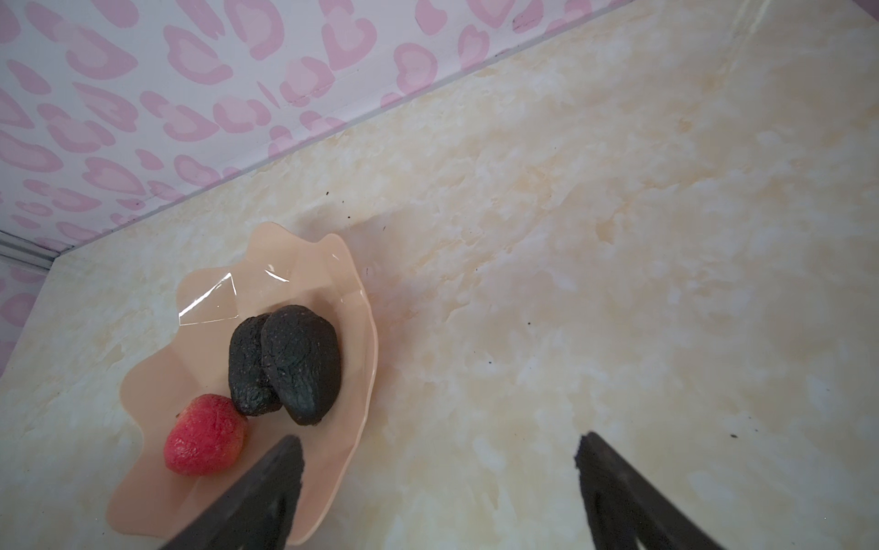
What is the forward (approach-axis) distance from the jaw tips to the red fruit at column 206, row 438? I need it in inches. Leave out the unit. 4
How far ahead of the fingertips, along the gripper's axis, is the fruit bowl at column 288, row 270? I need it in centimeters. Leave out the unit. 21
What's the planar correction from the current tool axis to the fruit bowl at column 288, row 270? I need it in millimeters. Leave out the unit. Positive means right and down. -143, 45
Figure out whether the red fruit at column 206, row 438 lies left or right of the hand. left
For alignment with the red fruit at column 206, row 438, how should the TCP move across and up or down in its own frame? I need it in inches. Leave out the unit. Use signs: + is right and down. -7, 5
